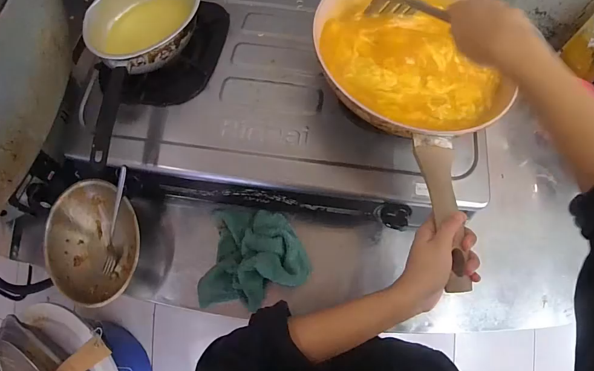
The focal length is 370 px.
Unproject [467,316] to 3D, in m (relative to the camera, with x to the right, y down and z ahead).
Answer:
(0.274, 0.227, 0.550)

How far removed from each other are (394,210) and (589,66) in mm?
585

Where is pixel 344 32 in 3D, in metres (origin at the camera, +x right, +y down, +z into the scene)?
(0.059, -0.217, 0.496)

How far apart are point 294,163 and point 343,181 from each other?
2.89 inches

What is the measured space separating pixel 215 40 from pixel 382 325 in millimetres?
483

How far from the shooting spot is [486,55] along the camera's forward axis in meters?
0.253

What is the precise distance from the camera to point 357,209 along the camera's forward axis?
54.1 cm

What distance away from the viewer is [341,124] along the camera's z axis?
530mm

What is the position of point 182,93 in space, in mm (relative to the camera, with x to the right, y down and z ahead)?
(-182, -136, 544)

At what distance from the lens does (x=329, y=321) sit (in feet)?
1.121

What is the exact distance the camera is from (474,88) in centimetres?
47.3

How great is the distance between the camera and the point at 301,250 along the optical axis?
55.2cm

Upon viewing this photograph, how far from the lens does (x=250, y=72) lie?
55.4 cm

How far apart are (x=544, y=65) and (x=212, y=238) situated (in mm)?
503

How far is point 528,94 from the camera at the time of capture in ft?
0.776

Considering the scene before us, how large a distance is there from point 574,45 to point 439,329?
66.8 centimetres

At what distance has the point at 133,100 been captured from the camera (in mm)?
536
